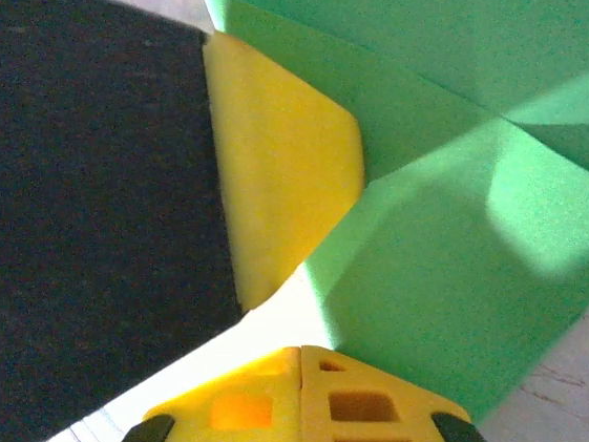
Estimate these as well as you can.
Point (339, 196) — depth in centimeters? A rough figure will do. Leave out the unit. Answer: 7
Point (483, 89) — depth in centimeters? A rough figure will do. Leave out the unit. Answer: 7
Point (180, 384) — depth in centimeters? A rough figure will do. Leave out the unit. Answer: 16
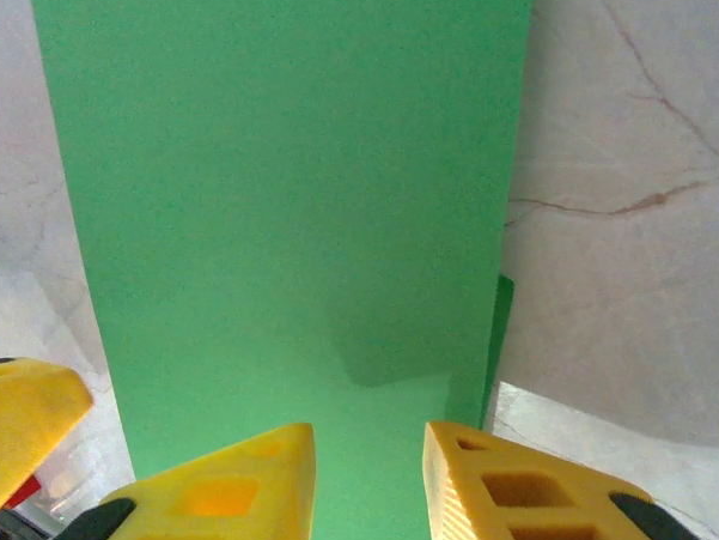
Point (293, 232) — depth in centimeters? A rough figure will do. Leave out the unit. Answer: 10
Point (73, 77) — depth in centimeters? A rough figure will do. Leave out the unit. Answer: 10
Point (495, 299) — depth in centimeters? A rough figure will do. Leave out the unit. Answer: 9
